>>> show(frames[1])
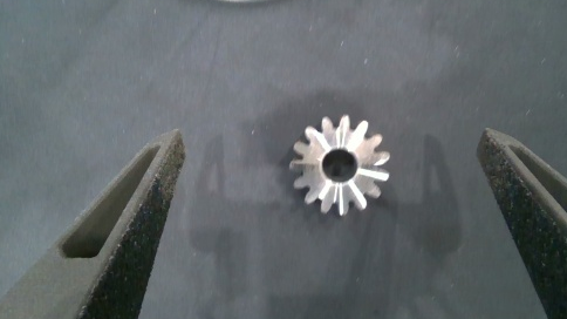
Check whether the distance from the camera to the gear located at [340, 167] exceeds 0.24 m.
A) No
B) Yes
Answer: A) No
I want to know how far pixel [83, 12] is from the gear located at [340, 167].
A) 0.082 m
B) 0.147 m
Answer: B) 0.147 m
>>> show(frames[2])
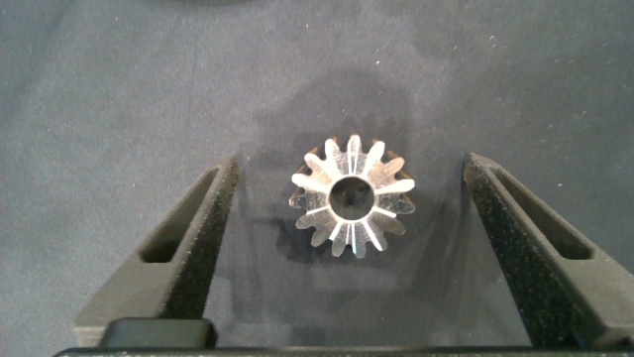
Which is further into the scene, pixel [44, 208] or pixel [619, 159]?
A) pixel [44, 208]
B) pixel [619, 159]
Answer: A) pixel [44, 208]
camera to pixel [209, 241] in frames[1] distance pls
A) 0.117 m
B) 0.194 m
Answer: B) 0.194 m
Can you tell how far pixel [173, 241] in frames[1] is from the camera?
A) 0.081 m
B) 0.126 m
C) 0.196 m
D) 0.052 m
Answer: C) 0.196 m
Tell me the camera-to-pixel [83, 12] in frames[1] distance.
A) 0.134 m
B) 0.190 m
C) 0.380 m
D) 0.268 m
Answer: B) 0.190 m
